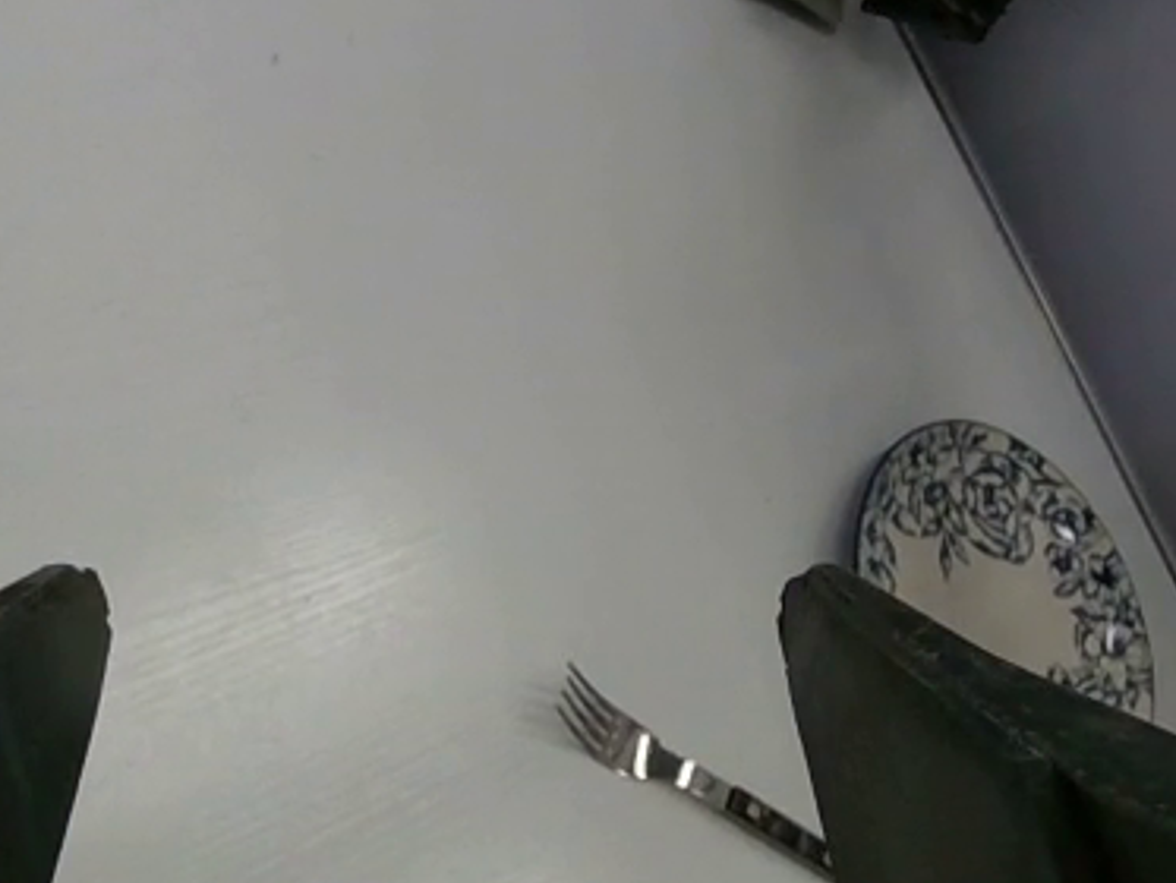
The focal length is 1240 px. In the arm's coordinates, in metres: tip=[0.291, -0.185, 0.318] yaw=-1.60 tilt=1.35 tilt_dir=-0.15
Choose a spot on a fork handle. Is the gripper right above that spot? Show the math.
Fork handle: at (739, 805)
Where the gripper would land: (30, 845)
Error right in the image ≈ 0.285 m
Error up in the image ≈ 0.030 m
Image right, in the arm's axes = (cos(yaw), sin(yaw)) = (cos(-1.60), sin(-1.60)) = (-0.029, -1.000)
Image up, in the arm's axes = (-sin(yaw), cos(yaw)) = (1.000, -0.029)
Move = error right × image right + error up × image up = 0.285 × (-0.029, -1.000) + 0.030 × (1.000, -0.029) = (0.022, -0.286) m
Goal = tip + move = (0.291, -0.185) + (0.022, -0.286) = (0.313, -0.471) m
Distance to move = √(0.022² + (-0.286)²) = 0.287 m
Lined up (within 0.02 m)? 0.287 ≥ 0.02, so no
